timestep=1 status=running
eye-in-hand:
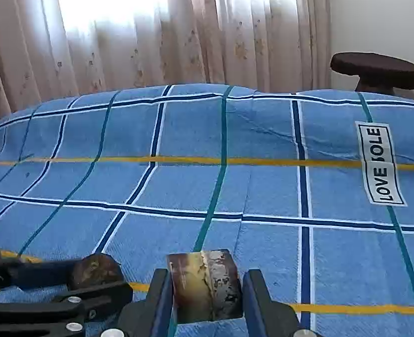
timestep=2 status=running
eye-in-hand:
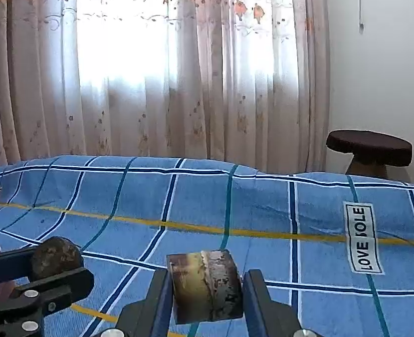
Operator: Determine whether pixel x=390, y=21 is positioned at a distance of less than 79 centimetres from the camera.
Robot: No.
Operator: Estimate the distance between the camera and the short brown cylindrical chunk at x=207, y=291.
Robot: Around 11.4 centimetres.
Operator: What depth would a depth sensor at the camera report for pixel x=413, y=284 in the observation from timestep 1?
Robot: Around 15.5 centimetres.
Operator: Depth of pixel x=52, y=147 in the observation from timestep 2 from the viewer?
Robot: Around 106.7 centimetres.
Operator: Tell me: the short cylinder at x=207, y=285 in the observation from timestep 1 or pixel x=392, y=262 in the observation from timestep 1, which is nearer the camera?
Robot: The short cylinder at x=207, y=285 in the observation from timestep 1.
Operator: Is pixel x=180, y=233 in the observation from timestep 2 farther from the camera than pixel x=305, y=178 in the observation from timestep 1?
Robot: Yes.
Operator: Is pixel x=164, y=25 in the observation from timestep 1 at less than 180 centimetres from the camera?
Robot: Yes.
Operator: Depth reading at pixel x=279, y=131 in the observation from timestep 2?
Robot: Around 205.0 centimetres.
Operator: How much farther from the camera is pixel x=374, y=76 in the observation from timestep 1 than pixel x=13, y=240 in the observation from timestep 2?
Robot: 127.5 centimetres.
